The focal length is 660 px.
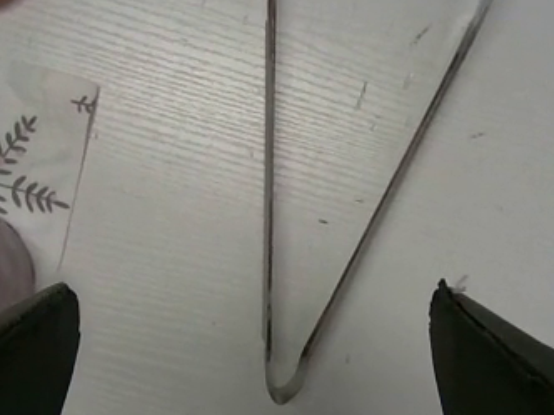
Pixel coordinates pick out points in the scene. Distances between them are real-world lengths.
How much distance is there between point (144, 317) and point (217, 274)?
0.04m

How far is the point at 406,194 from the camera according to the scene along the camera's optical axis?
0.34 metres

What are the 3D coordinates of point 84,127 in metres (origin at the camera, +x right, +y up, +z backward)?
(-0.101, 0.042, -0.344)

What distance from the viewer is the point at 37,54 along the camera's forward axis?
345 mm

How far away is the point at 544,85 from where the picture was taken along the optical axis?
0.34 m

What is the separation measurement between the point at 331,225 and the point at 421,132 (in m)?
0.07

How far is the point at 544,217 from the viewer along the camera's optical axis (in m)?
0.34

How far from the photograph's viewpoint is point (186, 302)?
0.34 m

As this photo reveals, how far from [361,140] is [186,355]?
146mm

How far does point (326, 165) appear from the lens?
0.34 m

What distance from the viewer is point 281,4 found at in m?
0.34

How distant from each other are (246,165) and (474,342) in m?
0.24

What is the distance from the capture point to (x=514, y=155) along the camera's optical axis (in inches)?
13.47

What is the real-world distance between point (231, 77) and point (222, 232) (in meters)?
0.08

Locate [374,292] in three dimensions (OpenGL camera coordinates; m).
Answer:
(0.051, -0.045, -0.342)

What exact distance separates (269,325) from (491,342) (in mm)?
240

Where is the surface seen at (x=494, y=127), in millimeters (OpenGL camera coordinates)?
(114, 42, -342)

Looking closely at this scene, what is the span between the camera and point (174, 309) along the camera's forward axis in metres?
0.34
